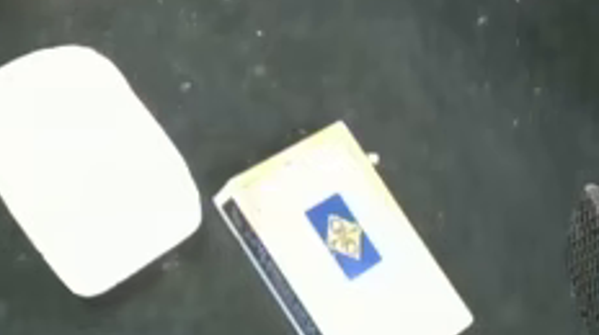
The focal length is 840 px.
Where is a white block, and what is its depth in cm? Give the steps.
Location: (76, 155)
Endpoints: (13, 62), (147, 261)
Apparent span = sqrt((147 - 13)**2 + (261 - 62)**2) = 240 px
Actual span ~ 8.5 cm
Depth = focal length * actual span / apparent span = 840 * 8.5 / 240 = 29.8 cm
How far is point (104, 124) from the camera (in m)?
0.300
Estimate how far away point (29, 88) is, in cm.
29.4
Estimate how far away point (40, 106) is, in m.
0.293
